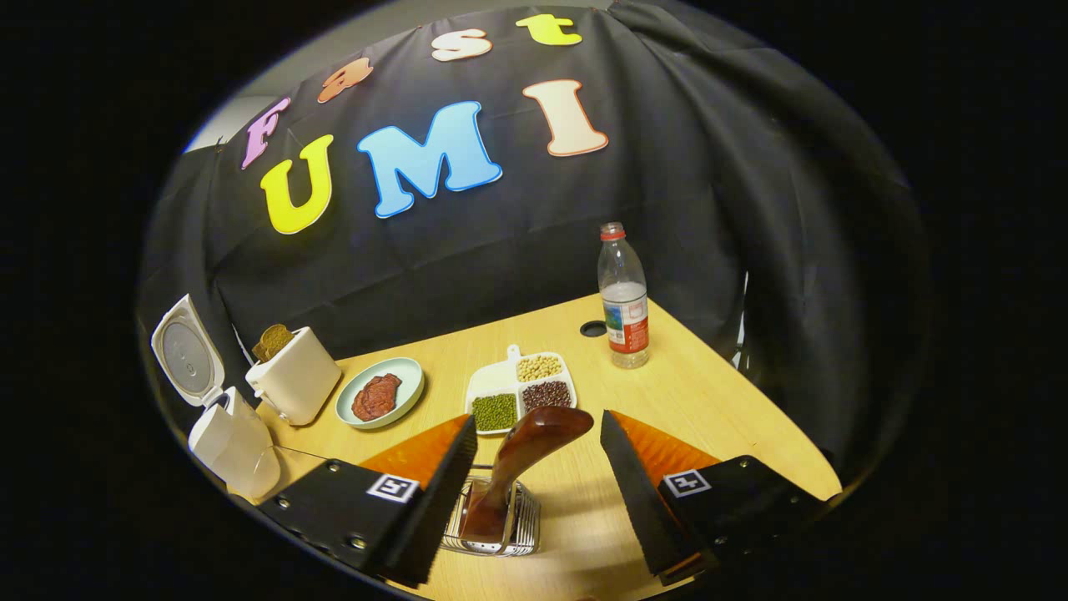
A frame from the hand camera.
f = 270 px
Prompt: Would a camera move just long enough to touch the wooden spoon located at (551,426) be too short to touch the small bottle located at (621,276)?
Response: Yes

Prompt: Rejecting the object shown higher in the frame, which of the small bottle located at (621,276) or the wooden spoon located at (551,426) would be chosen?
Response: The wooden spoon

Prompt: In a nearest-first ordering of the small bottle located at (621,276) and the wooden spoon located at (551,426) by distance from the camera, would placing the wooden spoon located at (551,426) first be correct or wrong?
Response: Correct

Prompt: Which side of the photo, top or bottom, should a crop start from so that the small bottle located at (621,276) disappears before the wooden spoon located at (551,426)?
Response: Top

